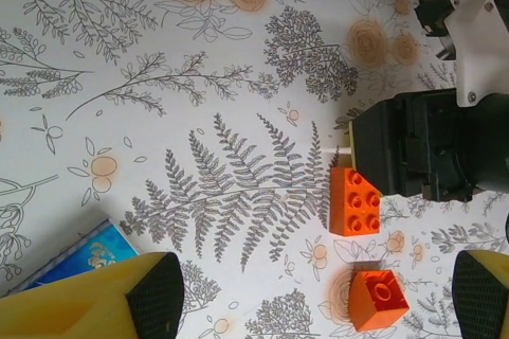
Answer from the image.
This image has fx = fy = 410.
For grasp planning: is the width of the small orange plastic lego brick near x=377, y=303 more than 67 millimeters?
no

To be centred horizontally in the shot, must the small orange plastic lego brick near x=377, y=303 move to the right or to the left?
left

